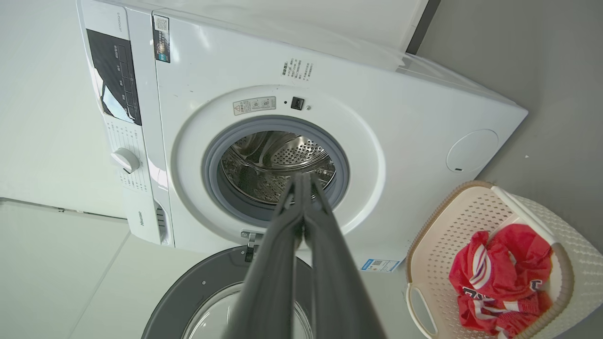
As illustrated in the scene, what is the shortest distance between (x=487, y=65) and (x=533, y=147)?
26.5 cm

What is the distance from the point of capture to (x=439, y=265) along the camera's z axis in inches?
21.64

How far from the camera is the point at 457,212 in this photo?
48.1 centimetres

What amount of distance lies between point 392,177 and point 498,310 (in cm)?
30.9

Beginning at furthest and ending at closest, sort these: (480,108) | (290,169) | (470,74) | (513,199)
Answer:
(290,169)
(470,74)
(480,108)
(513,199)

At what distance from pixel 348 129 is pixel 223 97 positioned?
248 millimetres

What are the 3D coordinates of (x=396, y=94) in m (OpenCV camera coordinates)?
(0.174, -0.129, 0.413)

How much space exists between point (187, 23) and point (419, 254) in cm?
65.4

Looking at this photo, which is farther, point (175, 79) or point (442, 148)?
point (442, 148)

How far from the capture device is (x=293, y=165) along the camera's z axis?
93.4cm

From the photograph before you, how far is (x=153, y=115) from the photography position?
443 mm

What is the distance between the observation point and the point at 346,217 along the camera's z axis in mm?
632

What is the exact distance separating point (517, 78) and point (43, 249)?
2085mm

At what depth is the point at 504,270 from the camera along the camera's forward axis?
399 mm

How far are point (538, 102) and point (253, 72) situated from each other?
22.74 inches

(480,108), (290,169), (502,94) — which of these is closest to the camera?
(480,108)

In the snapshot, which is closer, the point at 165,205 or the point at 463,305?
the point at 463,305

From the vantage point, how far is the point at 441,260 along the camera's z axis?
21.60 inches

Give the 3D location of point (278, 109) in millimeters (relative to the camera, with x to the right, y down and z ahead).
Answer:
(-40, -110, 444)

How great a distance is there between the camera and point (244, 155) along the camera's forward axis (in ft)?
3.153

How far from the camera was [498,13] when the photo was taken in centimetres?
57.7

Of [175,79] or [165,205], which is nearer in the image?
[175,79]

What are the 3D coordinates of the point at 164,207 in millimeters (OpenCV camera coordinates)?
(-345, 105, 591)
